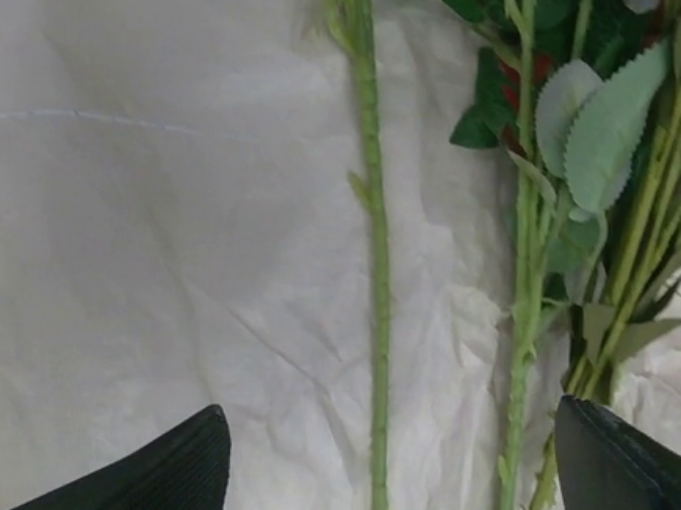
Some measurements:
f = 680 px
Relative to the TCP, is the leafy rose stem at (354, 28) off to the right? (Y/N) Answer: N
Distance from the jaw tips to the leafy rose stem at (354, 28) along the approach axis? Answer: Around 137 millimeters forward.
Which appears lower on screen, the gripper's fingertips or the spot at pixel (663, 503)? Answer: The spot at pixel (663, 503) is lower in the photo.
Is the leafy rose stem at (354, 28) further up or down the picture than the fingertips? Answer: The leafy rose stem at (354, 28) is further up in the picture.
